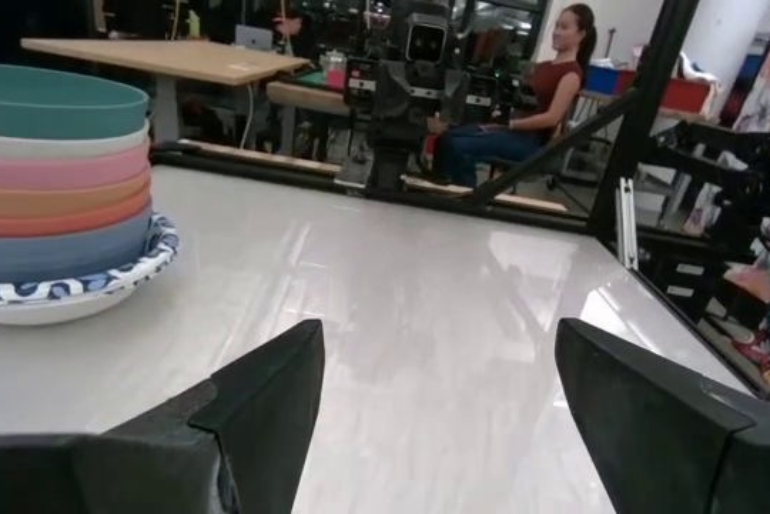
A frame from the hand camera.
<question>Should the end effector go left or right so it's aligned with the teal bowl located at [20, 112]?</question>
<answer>It's left for the teal bowl.</answer>
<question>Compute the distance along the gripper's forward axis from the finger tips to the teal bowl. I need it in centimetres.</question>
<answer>Approximately 18.9 centimetres.</answer>
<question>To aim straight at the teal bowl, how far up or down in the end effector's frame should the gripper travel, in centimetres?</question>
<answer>Looks like 4.6 centimetres up.</answer>
